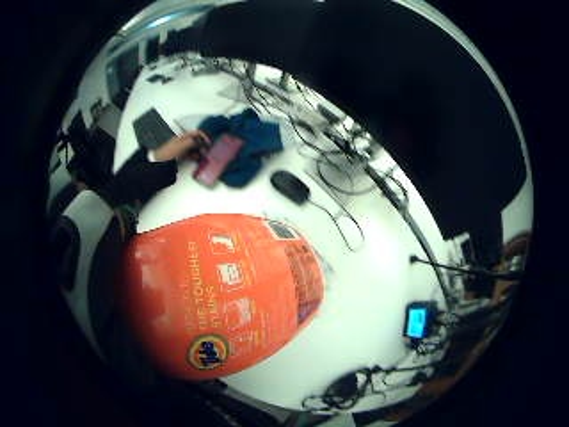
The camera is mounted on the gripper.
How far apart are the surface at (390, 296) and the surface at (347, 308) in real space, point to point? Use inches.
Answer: 6.6
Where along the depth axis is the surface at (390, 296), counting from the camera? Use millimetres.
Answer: 287
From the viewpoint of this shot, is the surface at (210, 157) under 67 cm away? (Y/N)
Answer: Y
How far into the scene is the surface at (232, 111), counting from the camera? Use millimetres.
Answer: 404
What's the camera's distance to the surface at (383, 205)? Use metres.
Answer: 0.382
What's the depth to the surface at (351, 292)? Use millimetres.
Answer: 274
